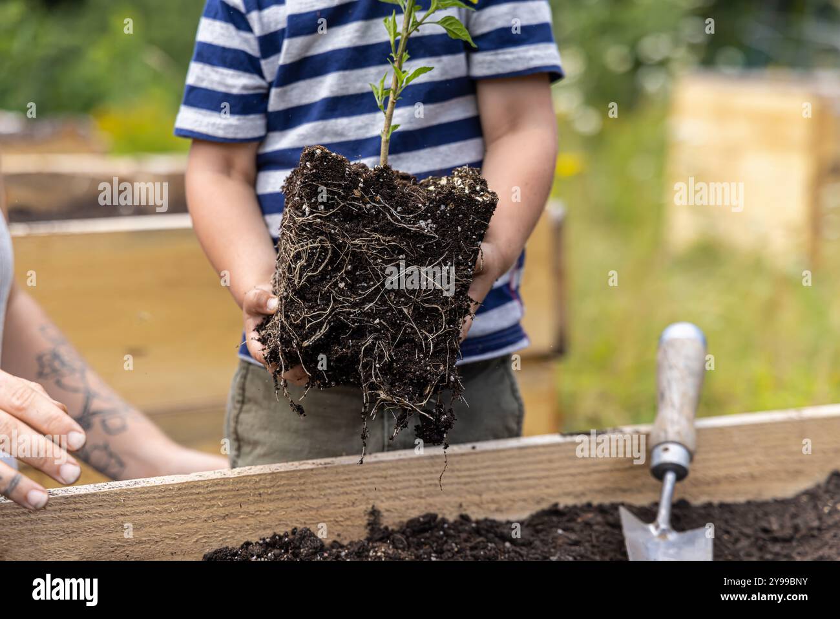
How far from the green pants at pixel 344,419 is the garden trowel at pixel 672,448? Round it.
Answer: 26 centimeters
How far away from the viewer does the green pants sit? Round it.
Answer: 105 centimeters
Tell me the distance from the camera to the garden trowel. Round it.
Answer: 101 centimeters
